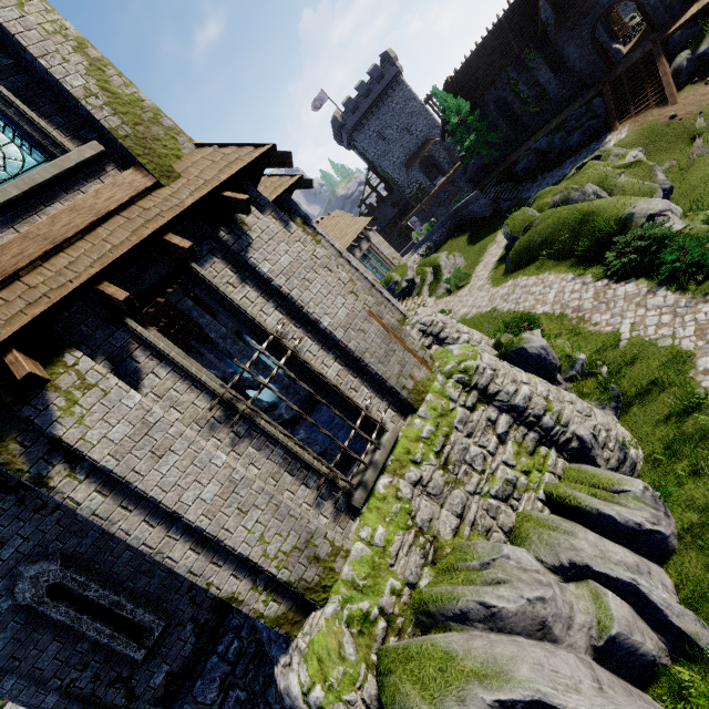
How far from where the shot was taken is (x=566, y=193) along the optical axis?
19.9 m

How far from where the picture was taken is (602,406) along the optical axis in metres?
9.77

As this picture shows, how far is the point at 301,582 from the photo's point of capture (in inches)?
216

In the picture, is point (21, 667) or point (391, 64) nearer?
point (21, 667)

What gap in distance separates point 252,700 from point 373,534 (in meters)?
4.40

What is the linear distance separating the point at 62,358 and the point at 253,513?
3396 mm

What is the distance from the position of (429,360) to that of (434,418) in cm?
149

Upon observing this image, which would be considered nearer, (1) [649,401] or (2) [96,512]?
(2) [96,512]

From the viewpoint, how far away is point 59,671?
20.3ft

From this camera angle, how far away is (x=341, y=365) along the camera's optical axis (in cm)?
707

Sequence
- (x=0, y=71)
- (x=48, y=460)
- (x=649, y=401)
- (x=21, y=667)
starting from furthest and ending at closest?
(x=649, y=401) > (x=21, y=667) > (x=0, y=71) > (x=48, y=460)

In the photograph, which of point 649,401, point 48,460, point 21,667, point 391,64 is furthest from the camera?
point 391,64

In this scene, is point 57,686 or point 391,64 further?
point 391,64

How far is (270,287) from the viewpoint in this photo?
668 cm

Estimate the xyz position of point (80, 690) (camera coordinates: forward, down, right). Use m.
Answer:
(6.25, 5.93, -4.84)

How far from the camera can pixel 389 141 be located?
51500mm

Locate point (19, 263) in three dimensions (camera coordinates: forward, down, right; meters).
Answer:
(4.83, -1.24, -4.56)

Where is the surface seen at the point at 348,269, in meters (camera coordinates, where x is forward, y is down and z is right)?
(11.57, -2.77, -0.20)

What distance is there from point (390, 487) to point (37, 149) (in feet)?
26.3

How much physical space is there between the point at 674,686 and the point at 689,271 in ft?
36.0

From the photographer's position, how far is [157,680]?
22.3 feet

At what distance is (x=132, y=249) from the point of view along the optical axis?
520 centimetres

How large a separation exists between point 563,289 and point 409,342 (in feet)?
33.2
